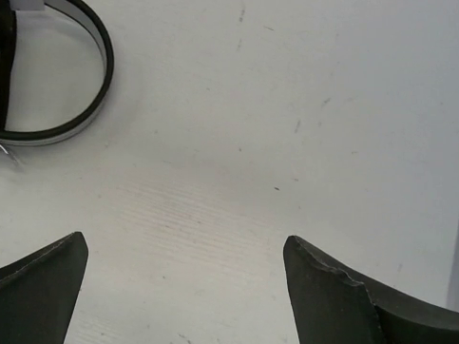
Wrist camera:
How far away along the pointing direction is the headband at 109,63 from the gripper fingertips?
1) 45.8 centimeters 2) 21.8 centimeters
-> 2) 21.8 centimeters
My fingers vs the headband at 109,63: how far apart, left to right?
1) 7.4 centimeters left 2) 7.4 centimeters right
-> 1) 7.4 centimeters left
